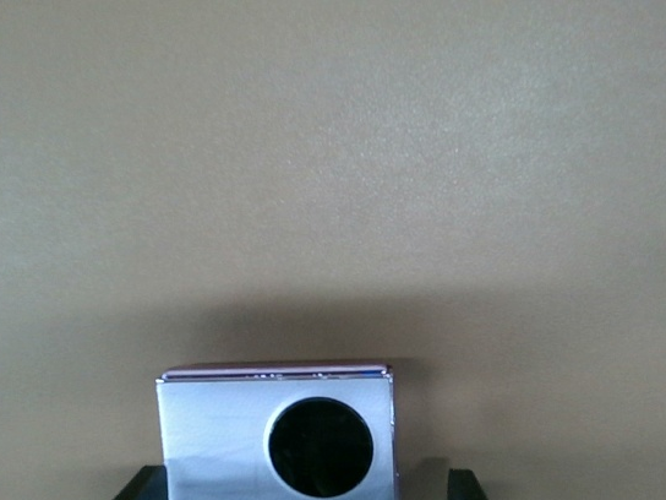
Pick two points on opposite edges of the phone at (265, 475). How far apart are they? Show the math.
Physical size ≈ 7.1 cm
Edges: (168, 477), (395, 474)
Size in pixels = √((395 − 168)² + (477 − 474)²) = 227 px
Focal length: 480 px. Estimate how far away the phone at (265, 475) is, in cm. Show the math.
Depth = focal length × physical size ÷ size in pixels = 480 × 7.1 ÷ 227 = 15.0 cm
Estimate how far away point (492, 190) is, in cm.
14.7
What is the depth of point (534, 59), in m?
0.141
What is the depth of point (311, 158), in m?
0.150
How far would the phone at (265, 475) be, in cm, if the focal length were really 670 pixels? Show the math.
Depth = focal length × physical size ÷ size in pixels = 670 × 7.1 ÷ 227 = 21.0 cm
